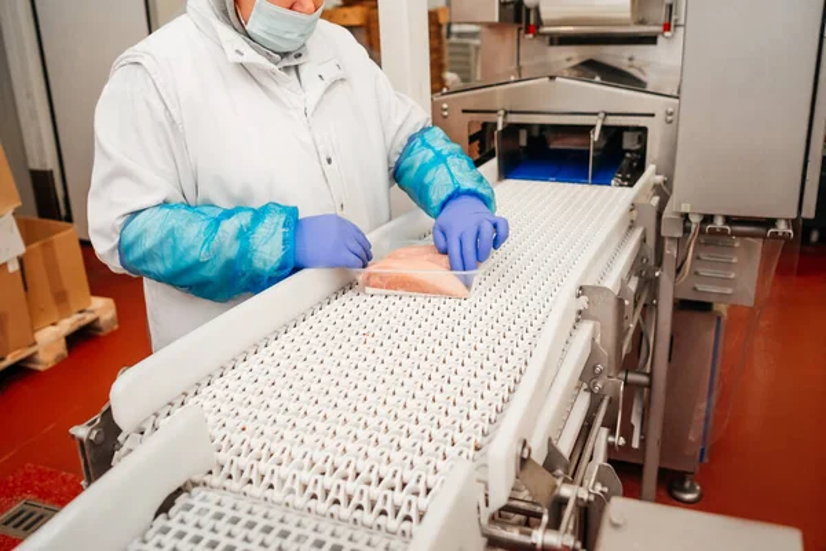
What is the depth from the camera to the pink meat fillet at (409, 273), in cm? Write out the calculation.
Edge pixels: (362, 271), (473, 280)
Real size across the line of sight ~ 18.2 cm
Apparent size = sqrt((473 - 362)**2 + (280 - 271)**2) = 111 px
Focal length ~ 700 px
Depth = focal length * real size / apparent size = 700 * 18.2 / 111 = 114.8 cm
